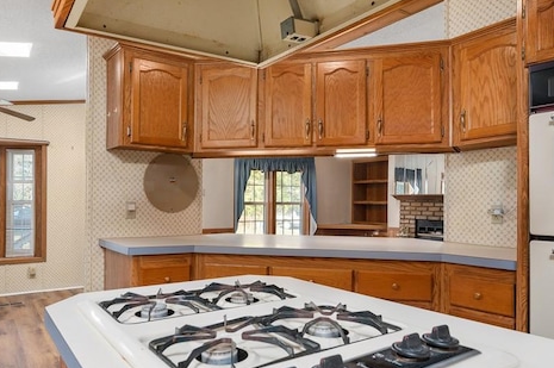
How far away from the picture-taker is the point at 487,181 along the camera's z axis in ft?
9.92

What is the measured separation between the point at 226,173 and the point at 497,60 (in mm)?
4990

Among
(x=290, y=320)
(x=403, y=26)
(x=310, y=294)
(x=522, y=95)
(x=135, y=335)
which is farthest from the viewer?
(x=403, y=26)

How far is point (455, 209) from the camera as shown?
3.20m

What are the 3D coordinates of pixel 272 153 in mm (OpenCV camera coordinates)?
(-41, -226, 3253)

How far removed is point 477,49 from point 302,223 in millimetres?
5408

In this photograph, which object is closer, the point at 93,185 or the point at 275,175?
the point at 93,185

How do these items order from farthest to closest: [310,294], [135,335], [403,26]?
[403,26]
[310,294]
[135,335]

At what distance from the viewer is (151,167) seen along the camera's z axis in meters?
3.42

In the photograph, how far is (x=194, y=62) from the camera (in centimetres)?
328

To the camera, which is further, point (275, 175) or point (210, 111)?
point (275, 175)

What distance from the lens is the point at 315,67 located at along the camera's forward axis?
10.4 ft

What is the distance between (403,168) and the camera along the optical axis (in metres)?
7.40

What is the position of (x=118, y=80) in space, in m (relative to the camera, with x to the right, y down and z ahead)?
(-1.13, -0.73, 3.06)

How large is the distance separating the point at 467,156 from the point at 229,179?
4606mm

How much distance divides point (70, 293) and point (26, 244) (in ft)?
3.09

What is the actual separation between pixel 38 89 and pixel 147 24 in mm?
4889

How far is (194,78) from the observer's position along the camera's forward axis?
3296 millimetres

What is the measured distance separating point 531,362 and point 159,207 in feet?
9.86

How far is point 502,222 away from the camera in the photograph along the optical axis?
2934mm

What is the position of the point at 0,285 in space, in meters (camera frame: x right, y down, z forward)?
(-3.68, 1.35, 5.49)

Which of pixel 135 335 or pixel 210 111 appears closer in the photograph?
pixel 135 335

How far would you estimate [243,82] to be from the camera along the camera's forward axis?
3255mm
